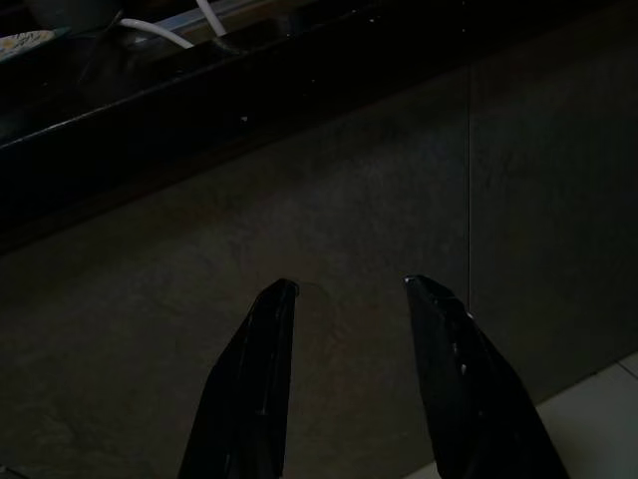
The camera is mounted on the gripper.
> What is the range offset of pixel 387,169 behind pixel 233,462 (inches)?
10.7 inches
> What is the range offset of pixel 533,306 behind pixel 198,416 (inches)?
18.7 inches
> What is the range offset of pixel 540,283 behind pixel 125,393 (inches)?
6.5 inches
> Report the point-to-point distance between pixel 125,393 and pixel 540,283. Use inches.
19.4 inches
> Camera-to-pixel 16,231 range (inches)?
9.4 inches
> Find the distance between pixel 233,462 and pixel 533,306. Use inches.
22.4 inches
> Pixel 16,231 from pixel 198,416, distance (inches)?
9.5 inches
